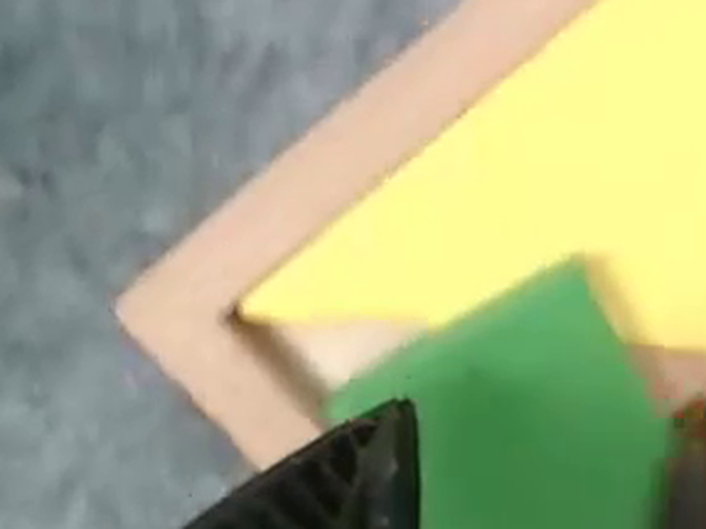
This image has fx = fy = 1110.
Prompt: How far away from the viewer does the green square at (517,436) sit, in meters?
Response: 0.137 m

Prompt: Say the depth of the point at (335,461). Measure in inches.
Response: 4.6 in

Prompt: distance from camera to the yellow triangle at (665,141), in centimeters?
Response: 13.2 cm

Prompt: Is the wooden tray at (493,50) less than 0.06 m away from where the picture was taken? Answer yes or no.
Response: no

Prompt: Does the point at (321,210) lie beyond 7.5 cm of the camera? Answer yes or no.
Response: yes

